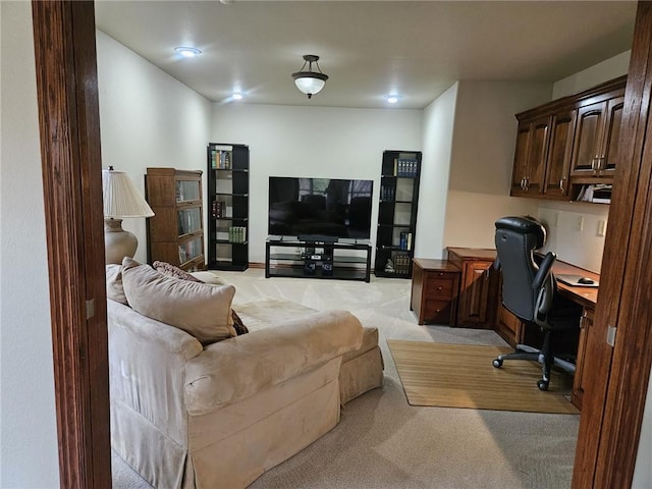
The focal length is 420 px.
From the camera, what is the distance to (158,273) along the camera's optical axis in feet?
6.60

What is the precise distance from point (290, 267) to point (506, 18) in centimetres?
432

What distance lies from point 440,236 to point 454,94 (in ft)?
5.05

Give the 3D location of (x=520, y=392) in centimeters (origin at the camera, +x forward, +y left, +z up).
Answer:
(294, -136, -104)

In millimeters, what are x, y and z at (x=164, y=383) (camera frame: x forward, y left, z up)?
(1732, 670, -577)

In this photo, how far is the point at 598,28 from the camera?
2785mm

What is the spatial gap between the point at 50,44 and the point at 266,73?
353cm

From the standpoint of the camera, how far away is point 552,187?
3572 millimetres

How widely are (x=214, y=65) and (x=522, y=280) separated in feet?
11.1

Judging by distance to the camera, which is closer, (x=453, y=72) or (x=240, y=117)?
(x=453, y=72)

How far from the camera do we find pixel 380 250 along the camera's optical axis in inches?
247

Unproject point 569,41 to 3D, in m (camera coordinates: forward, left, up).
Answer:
(3.06, -1.79, 1.49)

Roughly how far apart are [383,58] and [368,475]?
3.19 metres

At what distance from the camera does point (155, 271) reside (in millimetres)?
2039

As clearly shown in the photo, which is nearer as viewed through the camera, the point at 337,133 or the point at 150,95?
the point at 150,95

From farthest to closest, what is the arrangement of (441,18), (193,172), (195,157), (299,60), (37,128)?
(195,157) > (193,172) > (299,60) > (441,18) > (37,128)

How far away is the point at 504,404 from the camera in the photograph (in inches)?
108

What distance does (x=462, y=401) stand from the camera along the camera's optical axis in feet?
9.07

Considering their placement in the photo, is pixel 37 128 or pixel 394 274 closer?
pixel 37 128

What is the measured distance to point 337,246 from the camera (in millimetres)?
5801

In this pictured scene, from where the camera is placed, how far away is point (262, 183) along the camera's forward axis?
6320 mm

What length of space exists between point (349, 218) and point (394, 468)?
4.12 m

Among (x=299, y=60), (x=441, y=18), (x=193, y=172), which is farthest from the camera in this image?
(x=193, y=172)
